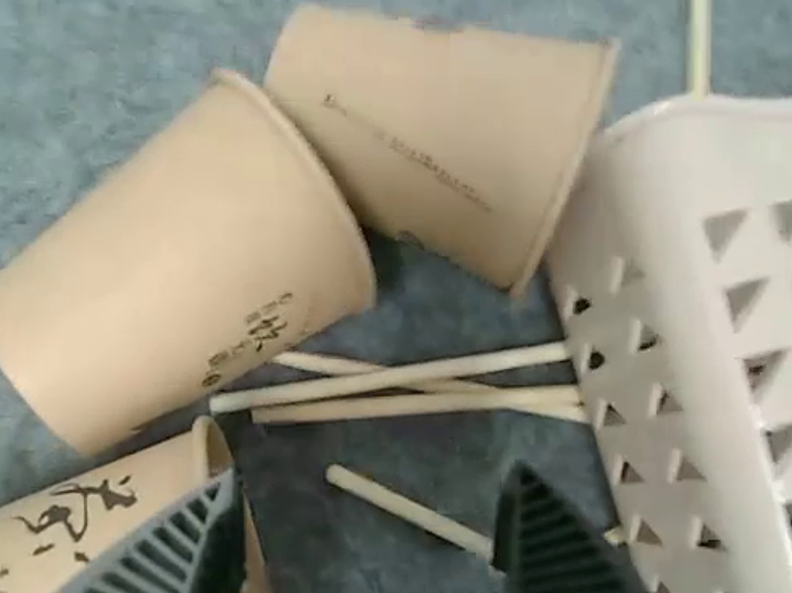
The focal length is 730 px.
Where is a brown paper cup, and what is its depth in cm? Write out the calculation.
Location: (452, 132)
Endpoints: (272, 54), (576, 173)
Apparent size = sqrt((576 - 272)**2 + (173 - 54)**2) = 326 px
Real size ~ 8.4 cm
Depth = focal length * real size / apparent size = 730 * 8.4 / 326 = 18.8 cm
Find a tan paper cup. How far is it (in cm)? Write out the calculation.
Location: (215, 253)
Endpoints: (40, 414), (320, 164)
Apparent size = sqrt((320 - 40)**2 + (414 - 164)**2) = 375 px
Real size ~ 8.5 cm
Depth = focal length * real size / apparent size = 730 * 8.5 / 375 = 16.5 cm
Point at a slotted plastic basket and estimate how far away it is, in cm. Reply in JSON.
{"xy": [692, 261], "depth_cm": 16.1}
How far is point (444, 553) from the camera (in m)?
0.21
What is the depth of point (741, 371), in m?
0.16
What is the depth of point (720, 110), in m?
0.16
